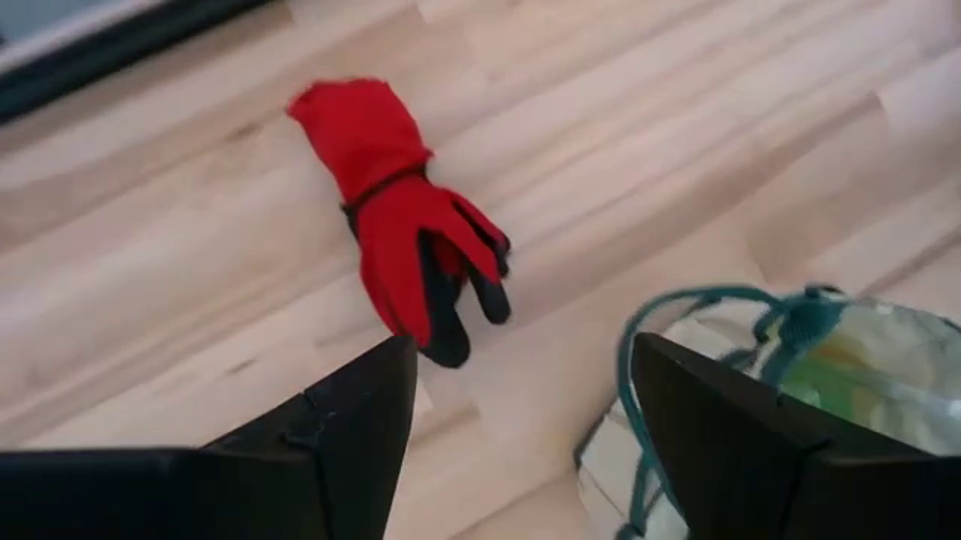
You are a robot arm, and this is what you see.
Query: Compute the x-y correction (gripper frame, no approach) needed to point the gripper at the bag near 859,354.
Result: right 20.3 cm, down 8.1 cm
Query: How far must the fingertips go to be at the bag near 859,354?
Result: around 26.3 cm
